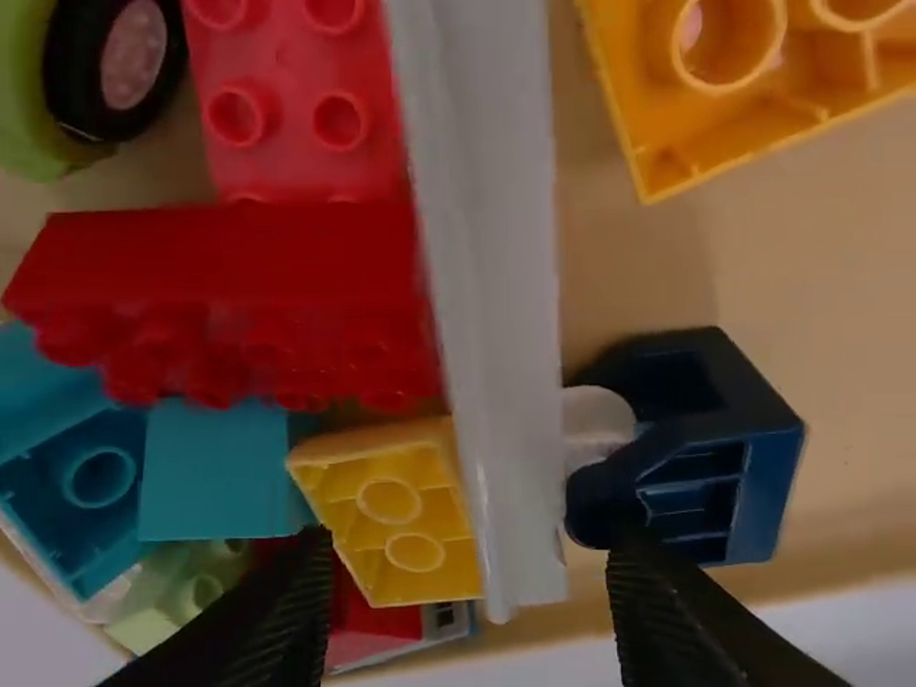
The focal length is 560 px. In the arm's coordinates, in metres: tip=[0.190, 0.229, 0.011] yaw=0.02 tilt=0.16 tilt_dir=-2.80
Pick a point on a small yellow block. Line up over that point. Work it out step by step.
Small yellow block: at (394, 507)
Where the gripper would land: (474, 546)
Error right in the picture ≈ -0.017 m
Error up in the picture ≈ -0.003 m
Picture right, in the arm's axes = (cos(yaw), sin(yaw)) = (cos(0.02), sin(0.02)) = (1.000, 0.020)
Picture up, in the arm's axes = (-sin(yaw), cos(yaw)) = (-0.020, 1.000)
Move = error right × picture right + error up × picture up = -0.017 × (1.000, 0.020) + (-0.003) × (-0.020, 1.000) = (-0.017, -0.003) m
Goal = tip + move = (0.190, 0.229) + (-0.017, -0.003) = (0.173, 0.226) m
Distance to move = √((-0.017)² + (-0.003)²) = 0.017 m
Already lined up (within 0.02 m)? 0.017 < 0.02, so yes
